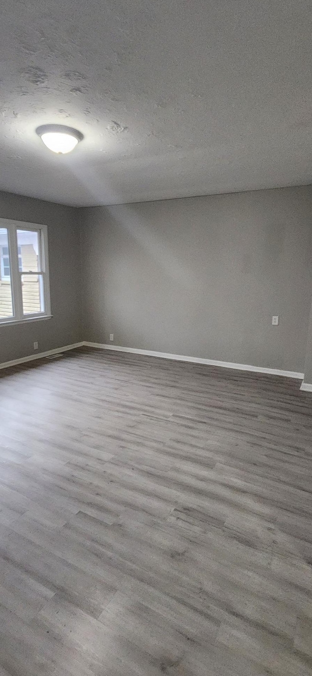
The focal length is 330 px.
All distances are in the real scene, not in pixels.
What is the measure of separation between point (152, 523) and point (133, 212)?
14.9 ft

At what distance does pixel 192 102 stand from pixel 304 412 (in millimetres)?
2891

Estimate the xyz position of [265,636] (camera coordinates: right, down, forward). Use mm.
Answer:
(435, 1184, 1328)

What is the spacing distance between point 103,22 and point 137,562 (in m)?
2.43

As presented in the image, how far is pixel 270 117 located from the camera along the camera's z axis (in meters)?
2.18

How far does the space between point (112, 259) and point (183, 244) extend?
1.31m

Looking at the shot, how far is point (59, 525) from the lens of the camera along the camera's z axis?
189 centimetres

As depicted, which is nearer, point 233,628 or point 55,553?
point 233,628

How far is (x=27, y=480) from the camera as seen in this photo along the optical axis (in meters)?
2.27

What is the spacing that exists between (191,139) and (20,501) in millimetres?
2855

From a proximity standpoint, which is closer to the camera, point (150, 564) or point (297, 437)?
point (150, 564)

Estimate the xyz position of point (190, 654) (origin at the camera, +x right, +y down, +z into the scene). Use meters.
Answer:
(0.13, 1.19, 1.26)

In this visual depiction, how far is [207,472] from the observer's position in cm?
237

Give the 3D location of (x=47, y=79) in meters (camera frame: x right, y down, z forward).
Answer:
(-0.59, -1.41, 1.79)

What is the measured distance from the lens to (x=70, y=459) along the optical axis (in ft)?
8.25

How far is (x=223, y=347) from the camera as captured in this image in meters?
4.88

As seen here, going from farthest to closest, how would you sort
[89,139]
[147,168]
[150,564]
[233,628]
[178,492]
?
1. [147,168]
2. [89,139]
3. [178,492]
4. [150,564]
5. [233,628]

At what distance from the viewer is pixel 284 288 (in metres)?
4.33

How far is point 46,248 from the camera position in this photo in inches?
205

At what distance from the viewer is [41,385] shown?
4051 mm

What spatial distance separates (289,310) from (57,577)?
12.6 ft

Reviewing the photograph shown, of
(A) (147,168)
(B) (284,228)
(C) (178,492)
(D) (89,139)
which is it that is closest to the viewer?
(C) (178,492)

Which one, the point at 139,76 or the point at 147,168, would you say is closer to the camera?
the point at 139,76
